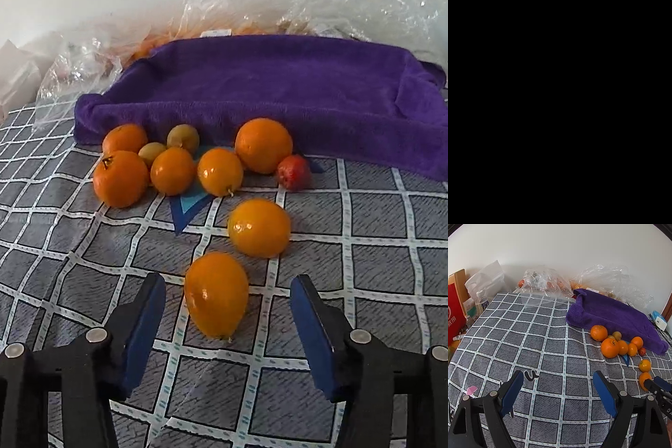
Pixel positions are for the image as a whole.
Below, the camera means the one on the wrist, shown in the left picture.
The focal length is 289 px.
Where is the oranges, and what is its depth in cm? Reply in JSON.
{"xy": [216, 301], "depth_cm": 12.4}
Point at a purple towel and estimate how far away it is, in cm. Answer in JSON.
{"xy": [286, 93], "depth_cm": 27.1}
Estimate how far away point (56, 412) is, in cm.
10.6
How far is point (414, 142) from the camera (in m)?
0.17
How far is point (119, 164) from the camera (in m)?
0.19
